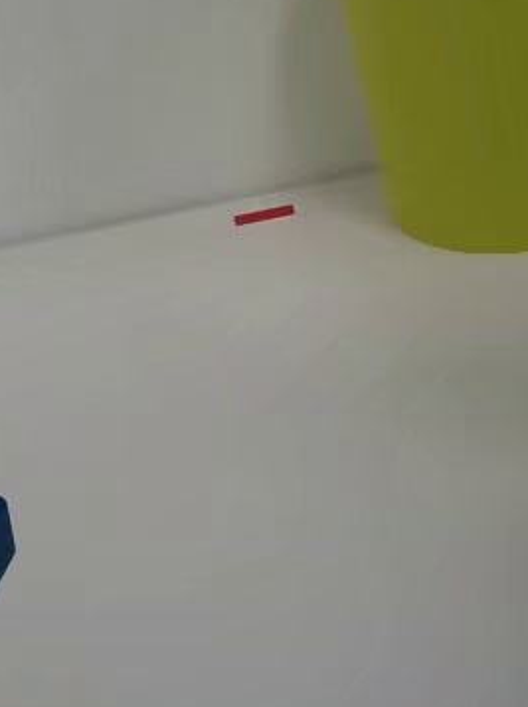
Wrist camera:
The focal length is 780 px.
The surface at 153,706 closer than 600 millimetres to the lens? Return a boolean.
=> true
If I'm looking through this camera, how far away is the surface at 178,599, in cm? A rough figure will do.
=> 31 centimetres, roughly.
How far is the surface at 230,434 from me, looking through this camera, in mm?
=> It's about 382 millimetres away.
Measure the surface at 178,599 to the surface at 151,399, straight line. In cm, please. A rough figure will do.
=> Approximately 14 centimetres.
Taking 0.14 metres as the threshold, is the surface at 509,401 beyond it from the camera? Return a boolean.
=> true
